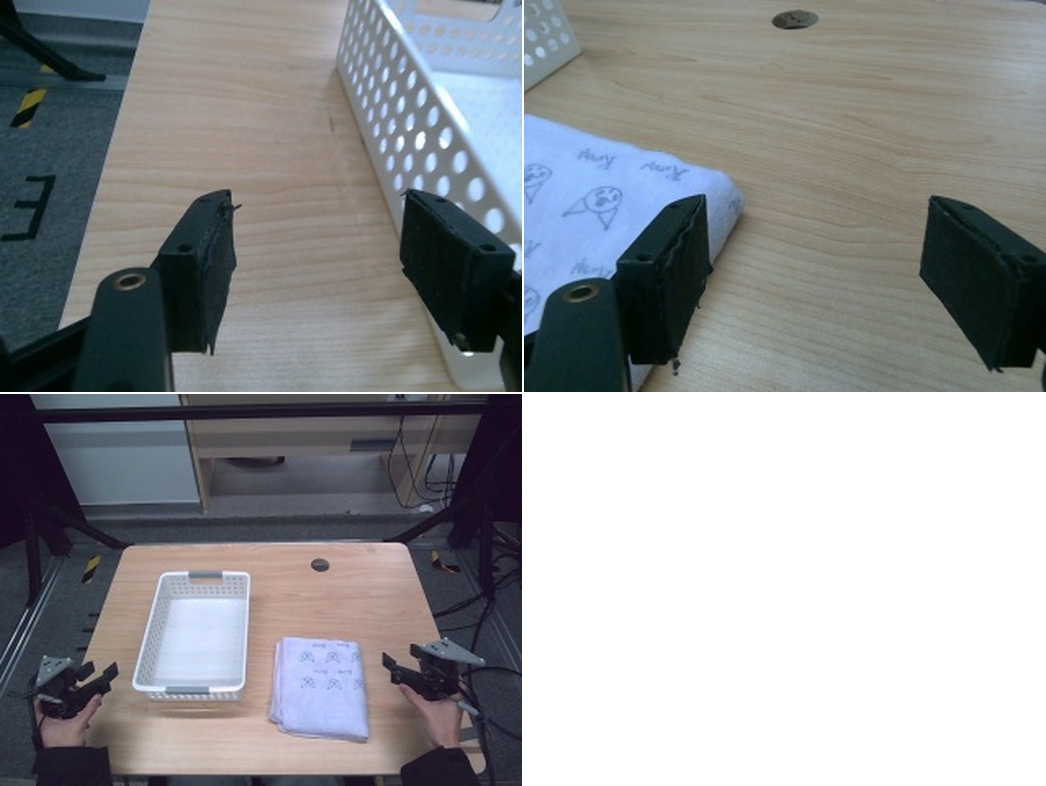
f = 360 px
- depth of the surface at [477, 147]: 12.9 cm
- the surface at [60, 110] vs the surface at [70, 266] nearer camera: The surface at [70, 266]
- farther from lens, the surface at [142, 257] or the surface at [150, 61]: The surface at [150, 61]
